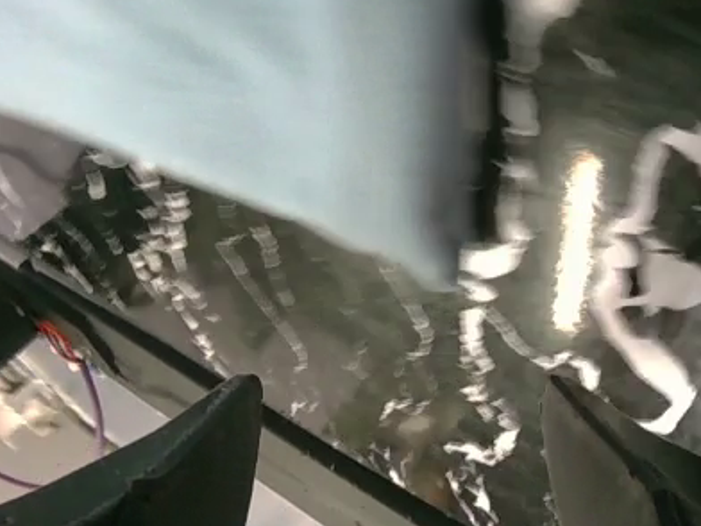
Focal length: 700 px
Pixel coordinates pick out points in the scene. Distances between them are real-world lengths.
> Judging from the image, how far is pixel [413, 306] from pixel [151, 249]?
15.0 cm
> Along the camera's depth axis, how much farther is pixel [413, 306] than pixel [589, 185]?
7.1 cm
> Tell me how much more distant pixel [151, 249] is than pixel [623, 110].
19.5 cm
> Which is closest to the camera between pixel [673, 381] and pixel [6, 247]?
Pixel [673, 381]
